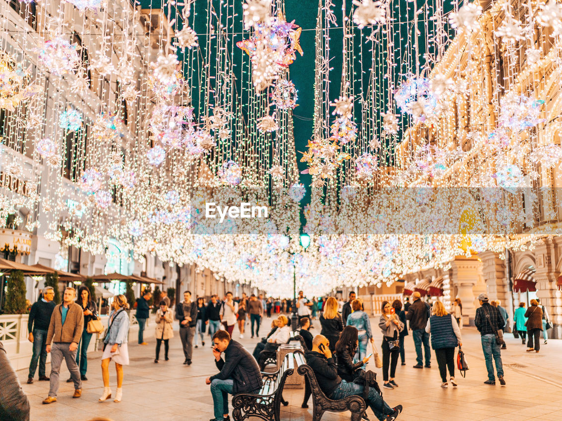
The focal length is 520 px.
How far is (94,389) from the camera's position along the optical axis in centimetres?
985

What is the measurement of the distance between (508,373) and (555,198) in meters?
13.2

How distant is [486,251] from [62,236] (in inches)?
926

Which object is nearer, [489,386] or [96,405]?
[96,405]

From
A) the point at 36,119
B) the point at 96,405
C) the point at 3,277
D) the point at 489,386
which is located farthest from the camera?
the point at 3,277

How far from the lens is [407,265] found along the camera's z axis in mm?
33933

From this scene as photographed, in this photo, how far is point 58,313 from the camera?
8.82 meters

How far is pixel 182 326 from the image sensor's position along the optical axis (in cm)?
1428

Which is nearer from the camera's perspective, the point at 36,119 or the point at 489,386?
the point at 489,386

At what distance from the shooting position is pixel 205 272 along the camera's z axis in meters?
65.8

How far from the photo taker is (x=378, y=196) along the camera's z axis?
32.6 metres

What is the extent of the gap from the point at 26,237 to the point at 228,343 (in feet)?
62.7

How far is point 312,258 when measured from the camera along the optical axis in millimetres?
34422

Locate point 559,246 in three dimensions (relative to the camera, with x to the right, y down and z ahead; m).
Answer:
(12.02, 1.56, 22.17)

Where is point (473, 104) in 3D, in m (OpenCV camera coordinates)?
(11.02, -6.09, 29.49)

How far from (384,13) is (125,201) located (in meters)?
30.5

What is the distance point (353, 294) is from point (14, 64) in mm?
15839

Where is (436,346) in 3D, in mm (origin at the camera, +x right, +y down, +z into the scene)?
(3109, 2719, 10272)

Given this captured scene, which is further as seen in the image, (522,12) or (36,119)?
(522,12)

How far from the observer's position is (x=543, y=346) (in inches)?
775

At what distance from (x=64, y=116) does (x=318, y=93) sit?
37.9 ft

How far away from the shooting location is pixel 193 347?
1890 centimetres

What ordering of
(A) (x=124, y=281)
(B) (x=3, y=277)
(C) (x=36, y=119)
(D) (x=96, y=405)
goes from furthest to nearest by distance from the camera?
(A) (x=124, y=281) > (B) (x=3, y=277) > (C) (x=36, y=119) > (D) (x=96, y=405)
